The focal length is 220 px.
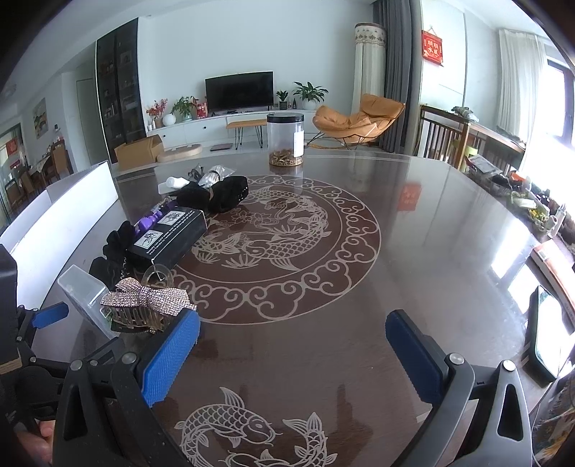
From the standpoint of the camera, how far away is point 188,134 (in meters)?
2.349

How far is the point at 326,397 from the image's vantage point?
134 millimetres

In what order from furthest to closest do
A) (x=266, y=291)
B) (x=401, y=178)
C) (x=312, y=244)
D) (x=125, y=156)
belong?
(x=125, y=156), (x=401, y=178), (x=312, y=244), (x=266, y=291)

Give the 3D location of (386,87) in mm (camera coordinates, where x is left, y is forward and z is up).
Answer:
(-1213, 2090, 2035)

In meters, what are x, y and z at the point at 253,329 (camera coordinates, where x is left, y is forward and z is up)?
(0.032, 0.180, -0.071)

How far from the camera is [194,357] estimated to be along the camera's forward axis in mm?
155

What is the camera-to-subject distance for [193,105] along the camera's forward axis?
225.9 cm

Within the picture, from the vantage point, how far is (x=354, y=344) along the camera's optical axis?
168 millimetres

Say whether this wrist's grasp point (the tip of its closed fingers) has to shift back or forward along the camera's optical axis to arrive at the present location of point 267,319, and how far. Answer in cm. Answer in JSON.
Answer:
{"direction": "forward", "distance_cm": 5.9}

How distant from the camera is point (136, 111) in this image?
209.3cm

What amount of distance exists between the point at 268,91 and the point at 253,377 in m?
2.983

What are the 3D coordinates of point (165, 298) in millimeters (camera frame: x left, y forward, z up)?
(96, 147, -40)

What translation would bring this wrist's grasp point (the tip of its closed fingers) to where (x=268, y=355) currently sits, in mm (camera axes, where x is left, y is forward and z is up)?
(19, 33, -50)

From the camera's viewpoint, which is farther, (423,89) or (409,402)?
(423,89)

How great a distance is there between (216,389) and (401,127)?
2693 mm

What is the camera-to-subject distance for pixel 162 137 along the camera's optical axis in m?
2.301

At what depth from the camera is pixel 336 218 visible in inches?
12.15

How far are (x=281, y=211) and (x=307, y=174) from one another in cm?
15.8

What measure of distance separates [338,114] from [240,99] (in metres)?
1.312

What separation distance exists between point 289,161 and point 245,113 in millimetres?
2403

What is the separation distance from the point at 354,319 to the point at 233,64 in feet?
10.051

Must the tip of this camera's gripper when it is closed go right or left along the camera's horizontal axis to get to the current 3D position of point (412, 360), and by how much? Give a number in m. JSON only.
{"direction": "right", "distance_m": 0.050}

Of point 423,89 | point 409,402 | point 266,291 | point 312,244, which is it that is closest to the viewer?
point 409,402

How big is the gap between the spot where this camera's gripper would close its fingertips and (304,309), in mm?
71

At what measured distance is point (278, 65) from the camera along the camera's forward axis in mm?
2097

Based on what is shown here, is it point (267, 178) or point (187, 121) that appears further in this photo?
point (187, 121)

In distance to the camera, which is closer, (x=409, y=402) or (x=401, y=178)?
(x=409, y=402)
